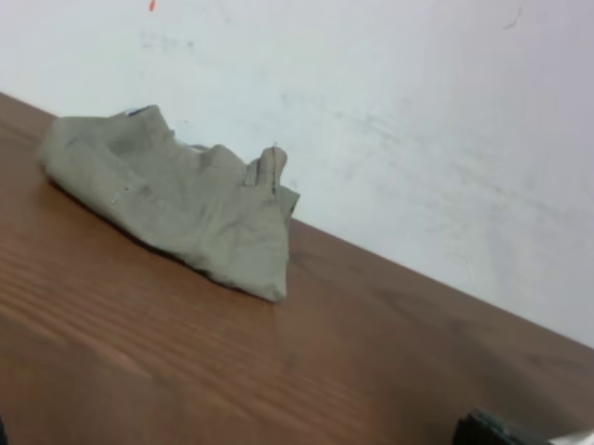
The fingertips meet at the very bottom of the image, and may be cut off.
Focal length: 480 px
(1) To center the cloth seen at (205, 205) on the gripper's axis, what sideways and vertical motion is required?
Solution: left: 2.7 cm, then down: 7.8 cm
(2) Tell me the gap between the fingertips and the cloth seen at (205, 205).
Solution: ~37.9 cm
